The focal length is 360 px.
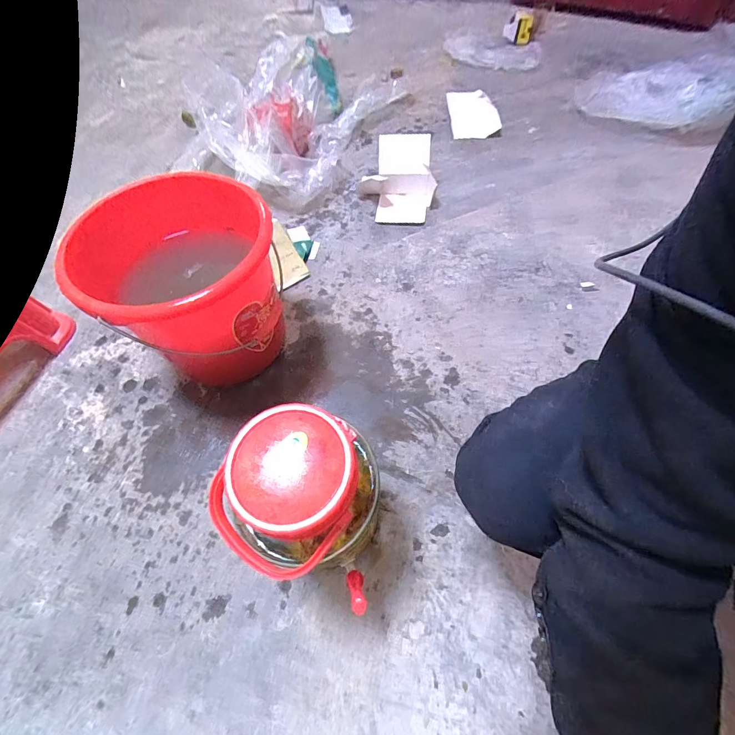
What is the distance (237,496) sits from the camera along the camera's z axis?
1.090ft

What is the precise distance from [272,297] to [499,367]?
0.467 m

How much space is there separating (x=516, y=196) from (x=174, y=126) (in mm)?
1170

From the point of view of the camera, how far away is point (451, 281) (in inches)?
34.16

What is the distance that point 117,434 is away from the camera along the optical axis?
683 millimetres

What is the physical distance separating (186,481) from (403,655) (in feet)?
1.434

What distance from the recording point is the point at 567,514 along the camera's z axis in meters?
0.257

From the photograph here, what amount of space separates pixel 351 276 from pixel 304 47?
30.98 inches

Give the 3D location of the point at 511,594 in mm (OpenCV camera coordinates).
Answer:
(215, 340, 544)

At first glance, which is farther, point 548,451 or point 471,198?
point 471,198

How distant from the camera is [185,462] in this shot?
653 millimetres

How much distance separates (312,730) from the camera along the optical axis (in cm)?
47.6

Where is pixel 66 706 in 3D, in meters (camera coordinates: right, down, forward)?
(-0.404, 0.456, 0.489)

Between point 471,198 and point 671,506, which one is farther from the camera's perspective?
point 471,198

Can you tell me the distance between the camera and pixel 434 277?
873mm

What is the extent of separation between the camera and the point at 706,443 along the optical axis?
18.2 centimetres

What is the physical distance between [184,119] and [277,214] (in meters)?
0.592

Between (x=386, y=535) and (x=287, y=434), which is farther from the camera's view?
(x=386, y=535)

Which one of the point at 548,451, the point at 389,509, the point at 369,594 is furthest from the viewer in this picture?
the point at 389,509

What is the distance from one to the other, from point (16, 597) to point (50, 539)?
8.2 cm

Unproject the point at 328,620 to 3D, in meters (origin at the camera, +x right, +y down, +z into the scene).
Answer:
(-0.057, 0.371, 0.534)

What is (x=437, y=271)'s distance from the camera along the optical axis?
0.883 metres

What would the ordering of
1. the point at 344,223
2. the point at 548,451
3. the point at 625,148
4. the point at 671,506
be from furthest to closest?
1. the point at 625,148
2. the point at 344,223
3. the point at 548,451
4. the point at 671,506
